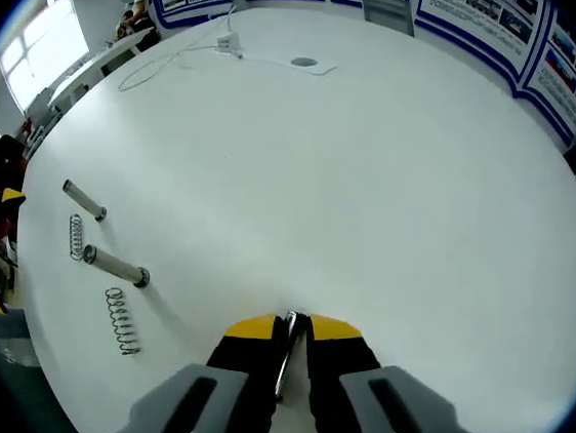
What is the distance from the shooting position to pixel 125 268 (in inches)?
4.36

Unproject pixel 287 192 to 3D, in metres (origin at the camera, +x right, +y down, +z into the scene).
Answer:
(0.000, -0.018, 0.162)

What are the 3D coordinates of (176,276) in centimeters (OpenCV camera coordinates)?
(-7.9, 4.2, 13.4)

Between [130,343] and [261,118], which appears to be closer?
[130,343]

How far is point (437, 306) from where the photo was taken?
117 millimetres

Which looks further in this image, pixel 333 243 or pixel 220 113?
pixel 220 113

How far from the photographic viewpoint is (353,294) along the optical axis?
126 mm

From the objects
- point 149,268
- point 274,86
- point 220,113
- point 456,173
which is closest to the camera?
point 149,268

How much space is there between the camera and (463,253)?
0.435 ft

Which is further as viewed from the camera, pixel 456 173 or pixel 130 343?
pixel 456 173

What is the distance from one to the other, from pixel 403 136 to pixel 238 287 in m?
0.208

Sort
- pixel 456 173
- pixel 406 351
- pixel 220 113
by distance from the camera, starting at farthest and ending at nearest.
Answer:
1. pixel 220 113
2. pixel 456 173
3. pixel 406 351

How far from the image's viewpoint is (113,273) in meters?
0.101

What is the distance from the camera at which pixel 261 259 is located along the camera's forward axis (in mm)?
139

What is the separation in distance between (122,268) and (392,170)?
0.725ft

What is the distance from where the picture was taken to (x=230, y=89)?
239 mm

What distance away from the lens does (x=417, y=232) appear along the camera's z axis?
0.144 metres

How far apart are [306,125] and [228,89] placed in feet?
0.430

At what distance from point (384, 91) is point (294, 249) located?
0.245 m

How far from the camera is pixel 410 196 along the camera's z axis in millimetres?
158

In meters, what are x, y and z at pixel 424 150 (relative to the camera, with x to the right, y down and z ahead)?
(0.141, -0.068, 0.183)

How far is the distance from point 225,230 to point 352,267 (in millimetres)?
90

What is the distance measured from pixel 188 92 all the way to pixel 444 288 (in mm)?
366
